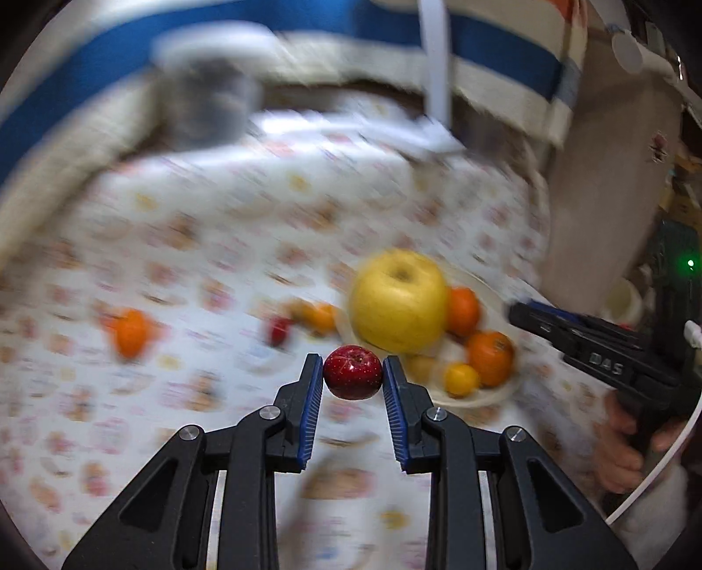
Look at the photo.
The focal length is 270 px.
Q: What's the range from the camera to the spot at (523, 163)? Report lengths in mm. Return JSON.
A: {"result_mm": 334}
Q: What's the range from the camera to the spot at (393, 131)? Report lengths in mm. Return JSON.
A: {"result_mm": 240}
Q: What's the range from the camera to the spot at (544, 254)? Report lengths in mm. Return JSON.
A: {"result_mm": 366}
Q: What's the range from the camera to the spot at (186, 170)? Report lengths in mm. Return JSON.
A: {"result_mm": 166}
Q: What's the range from the camera to the spot at (525, 164)? Report lengths in mm. Return JSON.
A: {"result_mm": 330}
Q: What's the range from the camera to the spot at (551, 398)? Report lengths in mm. Return JSON.
A: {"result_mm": 214}
Q: Measure the straight-line distance from the spot at (523, 163) to the spot at (525, 164). Report lengths in mm. Return JSON.
A: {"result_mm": 5}
